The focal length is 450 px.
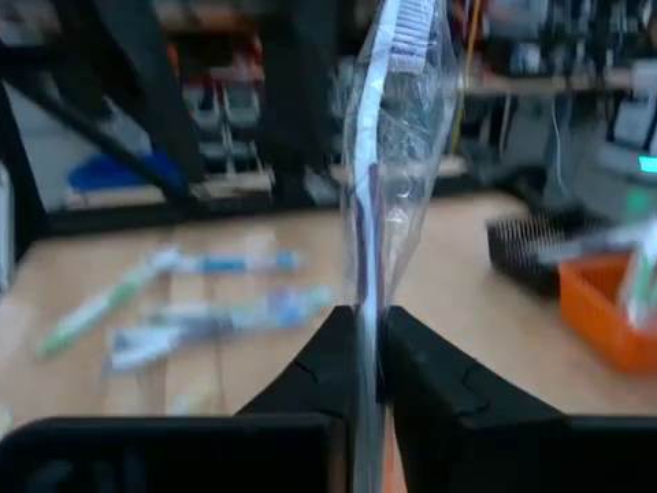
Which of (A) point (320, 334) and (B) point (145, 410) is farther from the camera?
(B) point (145, 410)

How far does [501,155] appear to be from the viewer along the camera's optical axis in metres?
3.53

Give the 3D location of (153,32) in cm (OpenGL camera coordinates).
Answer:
(-5.9, 7.2, -14.6)

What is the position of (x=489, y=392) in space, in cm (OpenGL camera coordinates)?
(2.3, -2.1, -6.4)

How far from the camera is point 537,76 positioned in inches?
98.72

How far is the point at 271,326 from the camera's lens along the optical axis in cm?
43.7

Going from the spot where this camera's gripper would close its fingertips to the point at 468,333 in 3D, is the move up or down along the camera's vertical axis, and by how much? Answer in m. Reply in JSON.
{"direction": "down", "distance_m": 0.066}

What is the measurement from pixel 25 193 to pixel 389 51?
0.59 meters

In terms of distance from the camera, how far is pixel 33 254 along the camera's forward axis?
0.56 m

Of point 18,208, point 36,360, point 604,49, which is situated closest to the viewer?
point 36,360

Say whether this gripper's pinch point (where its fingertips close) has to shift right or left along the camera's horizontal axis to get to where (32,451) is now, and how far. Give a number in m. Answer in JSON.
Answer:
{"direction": "left", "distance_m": 0.033}

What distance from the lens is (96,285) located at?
49.9 cm

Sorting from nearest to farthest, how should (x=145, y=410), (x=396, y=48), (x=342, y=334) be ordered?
(x=342, y=334) < (x=396, y=48) < (x=145, y=410)

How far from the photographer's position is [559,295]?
1.565 ft

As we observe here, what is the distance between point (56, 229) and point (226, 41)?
0.53 meters

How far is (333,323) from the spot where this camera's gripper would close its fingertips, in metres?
0.02

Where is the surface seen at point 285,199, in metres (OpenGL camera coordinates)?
(-0.066, 0.072, -0.676)

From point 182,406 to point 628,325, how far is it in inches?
14.35

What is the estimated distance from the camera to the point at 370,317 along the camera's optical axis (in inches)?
4.10

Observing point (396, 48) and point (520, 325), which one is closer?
point (396, 48)

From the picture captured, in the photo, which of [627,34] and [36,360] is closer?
[36,360]

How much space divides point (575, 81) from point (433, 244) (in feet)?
8.17

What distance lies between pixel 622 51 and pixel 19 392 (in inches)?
149.51

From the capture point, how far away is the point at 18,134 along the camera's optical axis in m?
0.53

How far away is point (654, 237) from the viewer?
458 millimetres

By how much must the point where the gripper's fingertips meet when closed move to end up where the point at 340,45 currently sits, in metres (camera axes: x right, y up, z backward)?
(-0.004, 0.099, -0.066)

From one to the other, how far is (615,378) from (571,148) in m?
3.21
